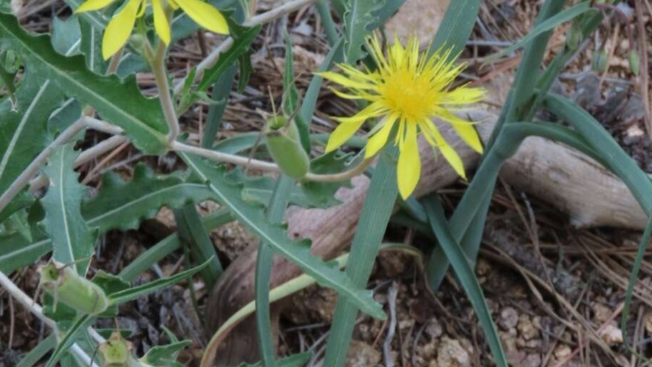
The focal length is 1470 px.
Tell me how far into the scene the green flower bud at (286, 146) sits, measured from the camera. A rough figure will do. Write numbers in words.
Forty-one centimetres
The unopened bud at (73, 289) is how far from the camera? A rough figure will do. Write numbers in words.
Forty centimetres
distance camera the yellow petal at (408, 163)
A rough figure will do. Write numbers in words.
Forty-two centimetres
Guess how far the point at (407, 324) is from the lens. A rough figure will do. Write numbers in words.
Sixty-one centimetres
